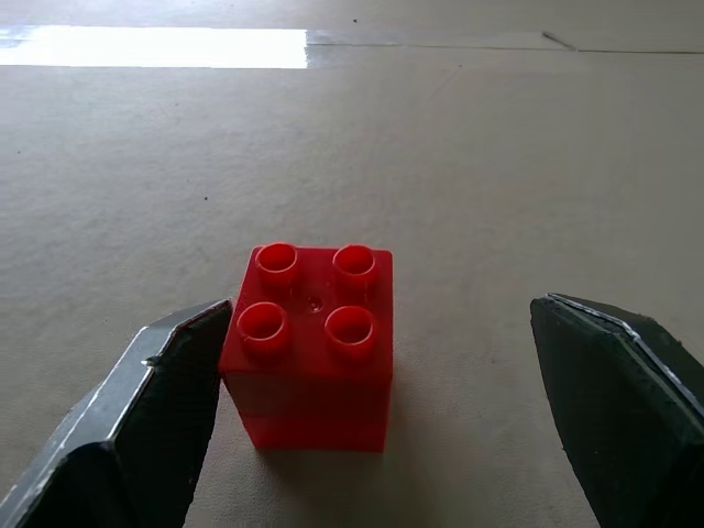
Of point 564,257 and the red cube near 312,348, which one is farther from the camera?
point 564,257
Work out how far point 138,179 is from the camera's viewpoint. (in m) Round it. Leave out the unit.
0.17
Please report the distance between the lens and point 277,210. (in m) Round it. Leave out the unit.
0.16
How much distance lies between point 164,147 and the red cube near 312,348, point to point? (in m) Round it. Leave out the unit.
0.14
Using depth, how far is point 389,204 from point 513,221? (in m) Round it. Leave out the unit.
0.04
